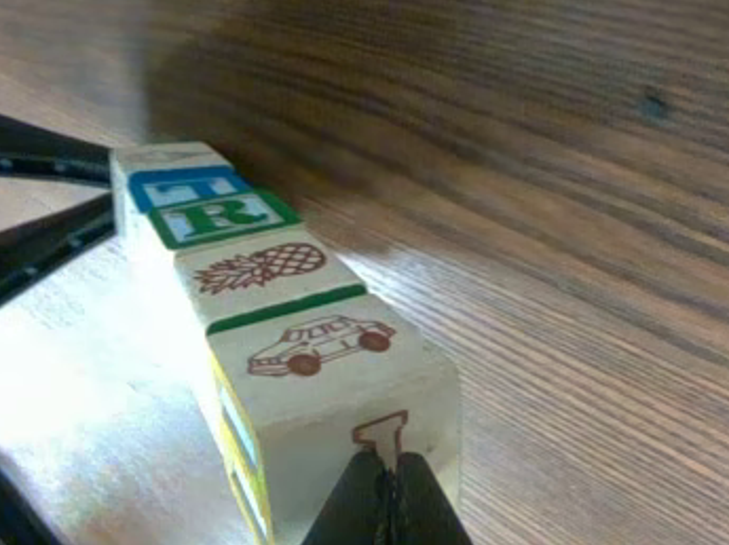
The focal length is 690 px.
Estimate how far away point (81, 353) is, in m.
0.331
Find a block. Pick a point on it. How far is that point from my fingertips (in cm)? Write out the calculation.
Where the fingertips would meet: at (381, 486), depth: about 9.5 cm
Block: at (269, 275), depth: about 12.6 cm
Forward = object depth - fingertip depth = 12.6 - 9.5 = 3.1 cm
Right of the fingertips: about -2.1 cm
Down from the fingertips: about -2.7 cm
Total distance = sqrt(forward^2 + right^2 + down^2) = sqrt(3.1^2 + (-2.1)^2 + (-2.7)^2) = 4.6 cm
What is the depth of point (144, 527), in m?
0.332
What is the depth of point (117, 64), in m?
0.247
